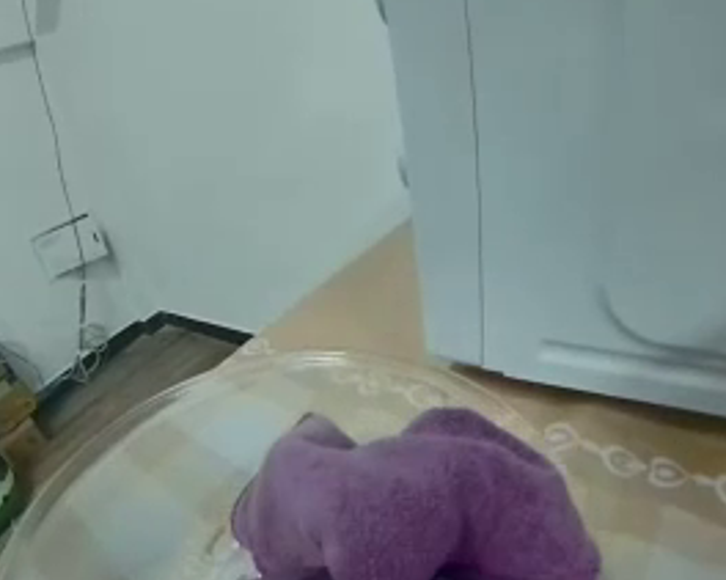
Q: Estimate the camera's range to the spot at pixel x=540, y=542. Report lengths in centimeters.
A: Roughly 9.5 centimeters from the viewpoint.
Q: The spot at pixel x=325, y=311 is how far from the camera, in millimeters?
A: Depth: 310 millimeters.
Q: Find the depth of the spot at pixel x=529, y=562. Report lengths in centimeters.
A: The depth is 9.3 centimeters.
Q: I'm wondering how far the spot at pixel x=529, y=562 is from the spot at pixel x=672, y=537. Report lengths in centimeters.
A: Around 7.1 centimeters, point to point.
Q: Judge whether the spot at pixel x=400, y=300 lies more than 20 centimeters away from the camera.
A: yep
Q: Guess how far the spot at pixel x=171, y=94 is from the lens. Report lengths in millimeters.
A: Around 1271 millimeters.
